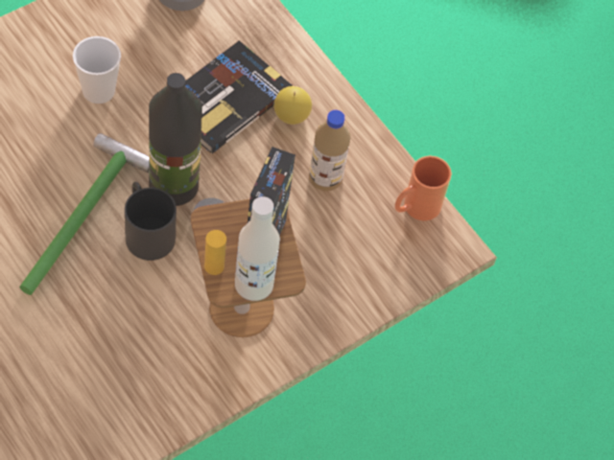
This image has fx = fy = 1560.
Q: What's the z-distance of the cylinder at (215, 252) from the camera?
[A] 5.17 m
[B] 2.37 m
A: B
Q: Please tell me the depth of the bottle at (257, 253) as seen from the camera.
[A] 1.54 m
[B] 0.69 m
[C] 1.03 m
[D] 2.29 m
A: D
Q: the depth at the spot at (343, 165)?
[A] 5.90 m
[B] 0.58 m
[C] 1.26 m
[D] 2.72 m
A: D
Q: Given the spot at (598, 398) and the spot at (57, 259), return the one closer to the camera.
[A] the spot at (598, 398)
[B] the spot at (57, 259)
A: B
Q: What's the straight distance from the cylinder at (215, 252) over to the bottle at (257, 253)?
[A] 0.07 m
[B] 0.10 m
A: B
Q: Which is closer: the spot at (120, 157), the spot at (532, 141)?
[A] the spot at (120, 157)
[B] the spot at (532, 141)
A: A
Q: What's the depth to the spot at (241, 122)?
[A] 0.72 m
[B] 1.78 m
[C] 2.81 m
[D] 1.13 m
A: C
